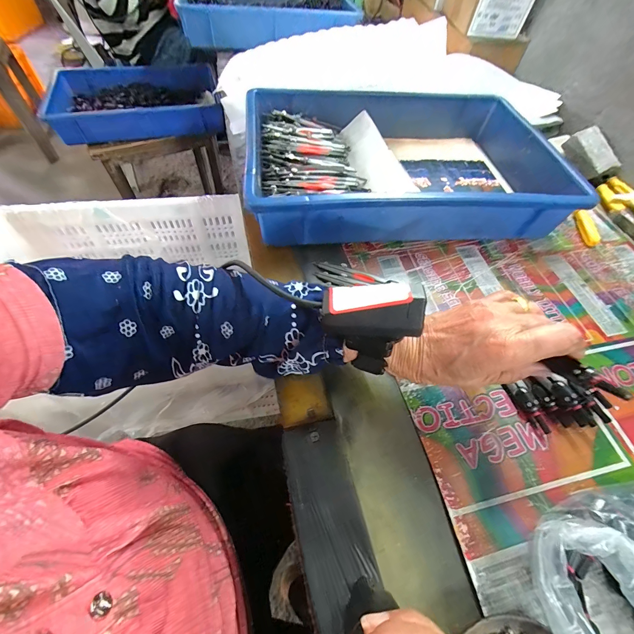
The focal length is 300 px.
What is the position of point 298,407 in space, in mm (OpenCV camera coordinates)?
(-17, 83, 272)

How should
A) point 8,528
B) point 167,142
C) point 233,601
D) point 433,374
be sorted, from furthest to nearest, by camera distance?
1. point 167,142
2. point 233,601
3. point 433,374
4. point 8,528

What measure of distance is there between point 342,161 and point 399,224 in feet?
0.440

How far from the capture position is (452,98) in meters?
0.494

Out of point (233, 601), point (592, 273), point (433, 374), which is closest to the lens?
point (433, 374)

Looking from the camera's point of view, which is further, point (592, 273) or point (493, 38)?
point (493, 38)

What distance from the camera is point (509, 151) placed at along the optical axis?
0.481 meters

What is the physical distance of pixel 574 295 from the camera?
1.204 feet

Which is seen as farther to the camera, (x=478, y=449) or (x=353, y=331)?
(x=478, y=449)

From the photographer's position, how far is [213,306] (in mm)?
230

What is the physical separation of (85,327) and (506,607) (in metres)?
0.340

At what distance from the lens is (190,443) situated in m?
0.411

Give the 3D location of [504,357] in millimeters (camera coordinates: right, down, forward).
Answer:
(122, 26, 192)

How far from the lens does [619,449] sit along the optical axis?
0.274 m

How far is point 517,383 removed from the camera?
0.293 metres

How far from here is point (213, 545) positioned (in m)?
0.281

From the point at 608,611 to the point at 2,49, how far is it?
2230 millimetres

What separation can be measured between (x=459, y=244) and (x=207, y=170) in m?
0.980

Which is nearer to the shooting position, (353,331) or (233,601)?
(353,331)

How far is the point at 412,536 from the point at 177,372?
0.232 meters

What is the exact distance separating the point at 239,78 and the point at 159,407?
0.671 meters

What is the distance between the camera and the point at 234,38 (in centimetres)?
69.7

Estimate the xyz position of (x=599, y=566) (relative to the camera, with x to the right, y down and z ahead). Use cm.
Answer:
(21.2, 18.7, 22.2)
